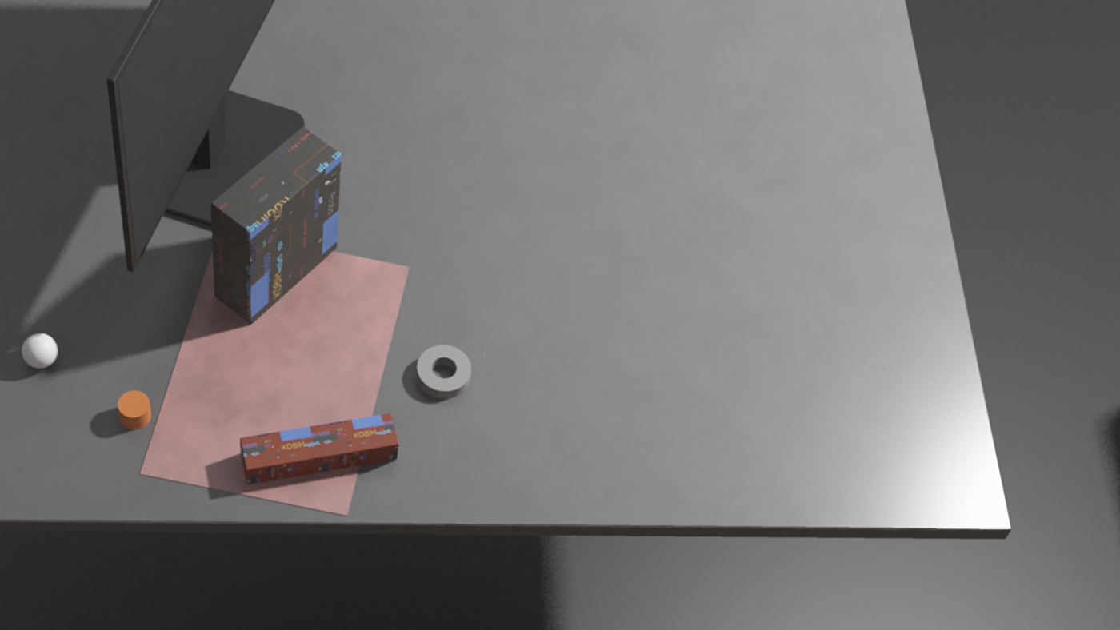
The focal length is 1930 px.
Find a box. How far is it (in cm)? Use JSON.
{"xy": [318, 448], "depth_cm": 234.8}
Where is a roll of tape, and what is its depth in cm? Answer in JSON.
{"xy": [438, 383], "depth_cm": 244.4}
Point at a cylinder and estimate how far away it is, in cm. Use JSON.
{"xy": [134, 409], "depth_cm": 235.8}
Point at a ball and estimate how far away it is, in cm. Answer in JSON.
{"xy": [39, 350], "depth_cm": 237.5}
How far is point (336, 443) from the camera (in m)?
2.35
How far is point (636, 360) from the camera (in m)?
2.52
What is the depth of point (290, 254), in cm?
244.5
